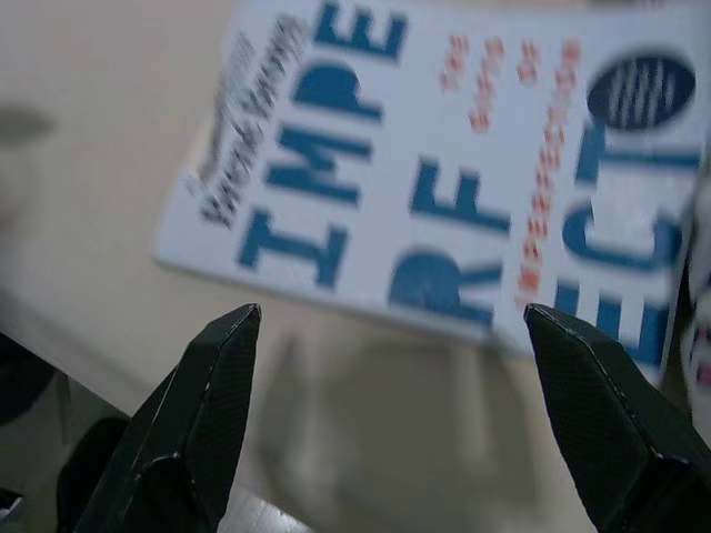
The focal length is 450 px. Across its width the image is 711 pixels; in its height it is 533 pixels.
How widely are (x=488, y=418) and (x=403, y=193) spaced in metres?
0.088

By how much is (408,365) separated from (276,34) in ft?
0.511

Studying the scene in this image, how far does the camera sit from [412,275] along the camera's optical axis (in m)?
0.167

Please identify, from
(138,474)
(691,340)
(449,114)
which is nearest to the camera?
(138,474)

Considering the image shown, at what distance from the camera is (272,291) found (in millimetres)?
171

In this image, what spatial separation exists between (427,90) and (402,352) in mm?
109

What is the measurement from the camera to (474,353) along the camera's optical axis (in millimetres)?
162

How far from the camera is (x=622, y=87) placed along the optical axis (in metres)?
0.173

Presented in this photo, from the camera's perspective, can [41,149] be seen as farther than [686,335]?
Yes

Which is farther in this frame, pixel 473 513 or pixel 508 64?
pixel 508 64

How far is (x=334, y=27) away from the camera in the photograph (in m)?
0.202

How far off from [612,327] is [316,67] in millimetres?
157

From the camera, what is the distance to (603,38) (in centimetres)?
18.0

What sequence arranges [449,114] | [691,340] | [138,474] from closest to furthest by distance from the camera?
1. [138,474]
2. [691,340]
3. [449,114]

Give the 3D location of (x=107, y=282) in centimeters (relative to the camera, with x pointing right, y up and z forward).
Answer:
(-9.8, -0.9, 18.0)

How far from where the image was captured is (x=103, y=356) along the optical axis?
7.01 inches

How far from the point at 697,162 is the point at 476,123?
7.9 cm

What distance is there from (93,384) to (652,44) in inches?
10.12

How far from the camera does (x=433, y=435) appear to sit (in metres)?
0.153

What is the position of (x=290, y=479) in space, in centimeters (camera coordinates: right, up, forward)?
(-2.2, -7.7, 15.7)

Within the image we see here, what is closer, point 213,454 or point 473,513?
point 213,454

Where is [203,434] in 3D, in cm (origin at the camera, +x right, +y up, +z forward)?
(-2.3, -2.7, 7.0)

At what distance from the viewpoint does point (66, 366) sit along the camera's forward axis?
18.7 cm
